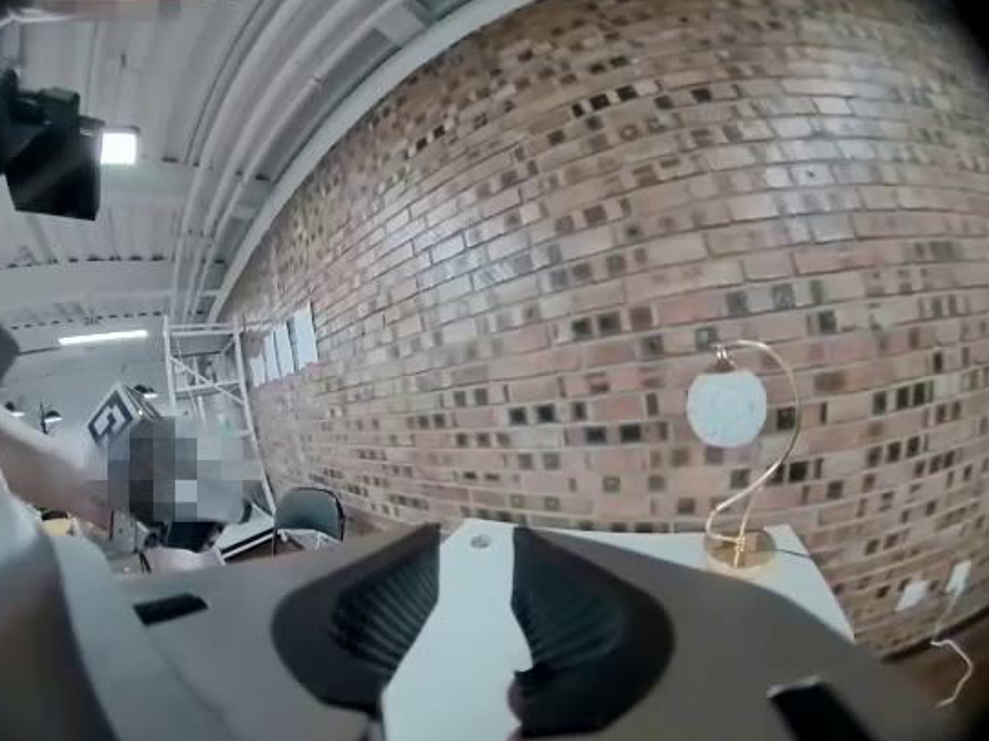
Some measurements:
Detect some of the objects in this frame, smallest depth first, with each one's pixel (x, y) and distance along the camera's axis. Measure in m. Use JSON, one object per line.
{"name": "dark chair", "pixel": [320, 510], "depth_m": 1.042}
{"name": "white paper sheet", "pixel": [303, 327], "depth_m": 1.233}
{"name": "white paper sheet", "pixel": [281, 334], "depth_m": 1.395}

